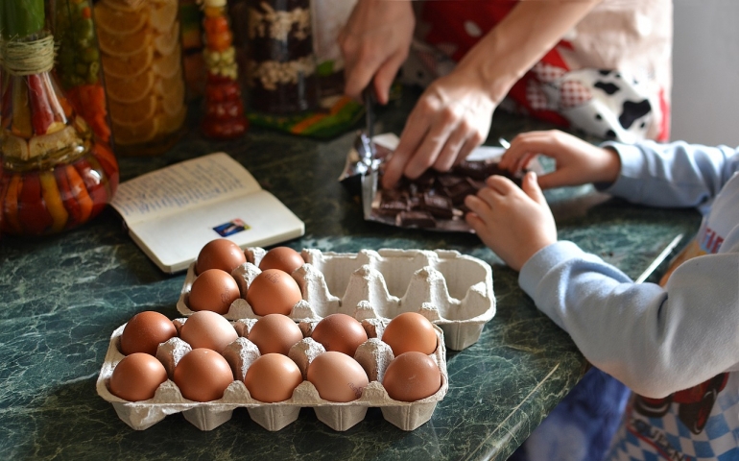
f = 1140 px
What is the depth value of the cardboard egg carton near (284, 408)?
[A] 461 millimetres
[B] 266 millimetres
[C] 1378 millimetres
[D] 797 millimetres
D
Compute the norm of the vector from the surface at (22, 192) to the chocolate bar wrapper near (430, 189).
[A] 366 millimetres
[B] 547 millimetres
A
Taking 2000 millimetres as the threshold, is the book page near (213, 225) beyond it from the camera?
[A] No
[B] Yes
A
